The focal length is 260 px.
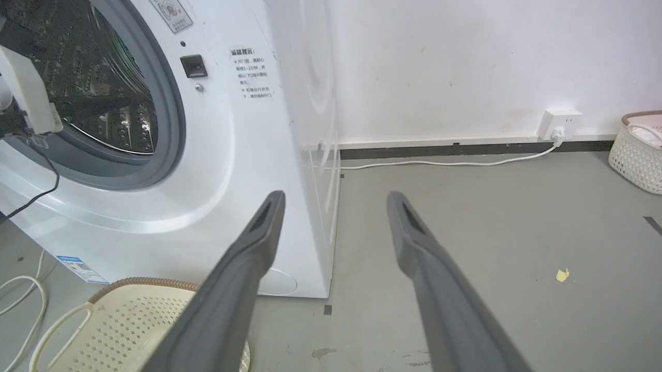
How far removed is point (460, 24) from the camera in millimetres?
628

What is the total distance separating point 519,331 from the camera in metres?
0.451

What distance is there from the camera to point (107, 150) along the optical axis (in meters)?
0.441

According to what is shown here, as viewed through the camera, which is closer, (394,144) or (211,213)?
(211,213)

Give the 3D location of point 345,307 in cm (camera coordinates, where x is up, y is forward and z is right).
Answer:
(-26.0, 52.5, 3.6)

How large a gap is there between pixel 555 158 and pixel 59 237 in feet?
4.327

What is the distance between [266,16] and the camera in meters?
0.209

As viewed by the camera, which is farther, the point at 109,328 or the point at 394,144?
the point at 394,144

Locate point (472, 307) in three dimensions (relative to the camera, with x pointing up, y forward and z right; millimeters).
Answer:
(-31, 62, 36)

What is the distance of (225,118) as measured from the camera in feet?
0.951

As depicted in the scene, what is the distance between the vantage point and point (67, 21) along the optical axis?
1.096ft

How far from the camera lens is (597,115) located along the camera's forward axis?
2.448 feet

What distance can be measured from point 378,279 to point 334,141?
361 millimetres

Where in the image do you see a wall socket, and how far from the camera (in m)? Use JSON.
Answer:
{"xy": [558, 124], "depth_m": 0.745}

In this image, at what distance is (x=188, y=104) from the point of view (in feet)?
0.946

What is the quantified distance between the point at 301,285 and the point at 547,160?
861mm

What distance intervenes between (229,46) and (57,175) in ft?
1.282

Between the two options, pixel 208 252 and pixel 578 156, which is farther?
pixel 578 156
